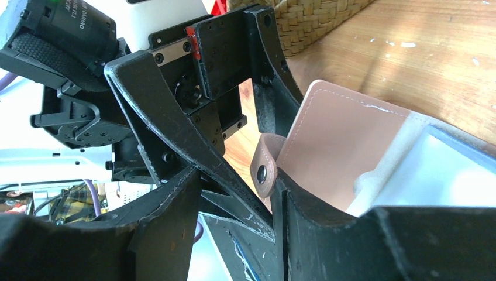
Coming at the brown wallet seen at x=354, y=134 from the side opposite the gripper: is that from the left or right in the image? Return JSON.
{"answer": "right"}
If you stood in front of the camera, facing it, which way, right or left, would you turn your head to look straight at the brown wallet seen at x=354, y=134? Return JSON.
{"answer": "left"}
